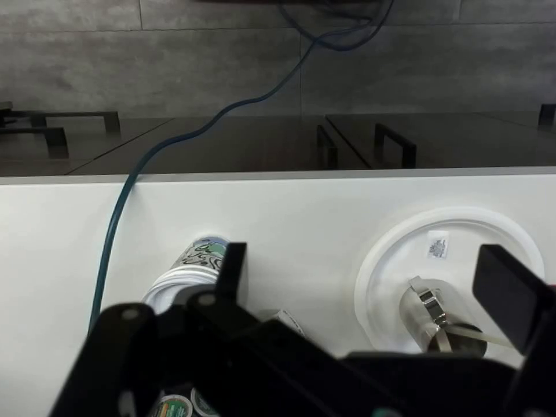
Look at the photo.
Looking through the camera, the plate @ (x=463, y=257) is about 51.5 cm away.
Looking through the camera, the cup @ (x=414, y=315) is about 49.1 cm away.
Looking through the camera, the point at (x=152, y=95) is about 127.7 cm away.
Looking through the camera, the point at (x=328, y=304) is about 53.9 cm away.
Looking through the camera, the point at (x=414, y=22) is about 120.4 cm away.
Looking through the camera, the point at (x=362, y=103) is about 127.6 cm away.
